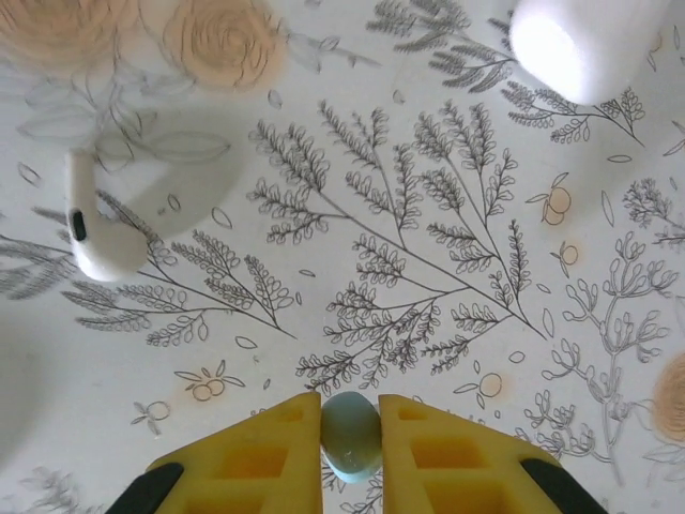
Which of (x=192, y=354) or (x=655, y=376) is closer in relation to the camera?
(x=192, y=354)

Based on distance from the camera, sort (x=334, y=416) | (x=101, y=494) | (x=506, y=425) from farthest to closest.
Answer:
1. (x=506, y=425)
2. (x=101, y=494)
3. (x=334, y=416)

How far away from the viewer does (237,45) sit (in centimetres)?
11.4

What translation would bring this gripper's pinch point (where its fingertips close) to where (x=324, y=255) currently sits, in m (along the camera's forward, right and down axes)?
(0.034, -0.007, -0.036)

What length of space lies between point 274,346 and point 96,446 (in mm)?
56

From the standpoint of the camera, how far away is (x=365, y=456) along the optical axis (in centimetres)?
8.7

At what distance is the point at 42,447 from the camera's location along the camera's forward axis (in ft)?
0.367

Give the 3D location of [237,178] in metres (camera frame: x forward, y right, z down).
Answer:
(0.118, -0.031, -0.022)

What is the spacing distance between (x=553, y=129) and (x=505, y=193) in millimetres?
29

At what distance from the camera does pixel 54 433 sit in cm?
11.2

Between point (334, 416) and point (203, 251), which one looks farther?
point (203, 251)

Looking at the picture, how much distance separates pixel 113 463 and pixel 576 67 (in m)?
0.176

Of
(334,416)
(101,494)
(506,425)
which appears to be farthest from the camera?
(506,425)

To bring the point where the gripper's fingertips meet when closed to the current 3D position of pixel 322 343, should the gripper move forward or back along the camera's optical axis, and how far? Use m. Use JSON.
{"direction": "forward", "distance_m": 0.036}

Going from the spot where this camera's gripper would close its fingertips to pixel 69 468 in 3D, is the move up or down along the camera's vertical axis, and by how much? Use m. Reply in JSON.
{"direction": "down", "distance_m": 0.023}

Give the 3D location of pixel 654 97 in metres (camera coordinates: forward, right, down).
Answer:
(0.153, 0.115, -0.059)

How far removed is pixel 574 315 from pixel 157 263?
0.143 meters

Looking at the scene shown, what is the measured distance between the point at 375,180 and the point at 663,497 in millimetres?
184

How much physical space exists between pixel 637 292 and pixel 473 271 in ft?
0.242

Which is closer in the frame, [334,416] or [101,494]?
[334,416]

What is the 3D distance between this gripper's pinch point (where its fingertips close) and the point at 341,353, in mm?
39

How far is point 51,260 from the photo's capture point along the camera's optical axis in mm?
108

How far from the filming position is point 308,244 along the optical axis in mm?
125

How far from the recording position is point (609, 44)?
120 mm

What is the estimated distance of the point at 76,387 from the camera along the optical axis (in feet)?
0.369

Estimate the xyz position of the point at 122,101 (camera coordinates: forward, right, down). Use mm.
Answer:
(108, -58, -41)

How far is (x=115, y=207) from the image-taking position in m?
0.110
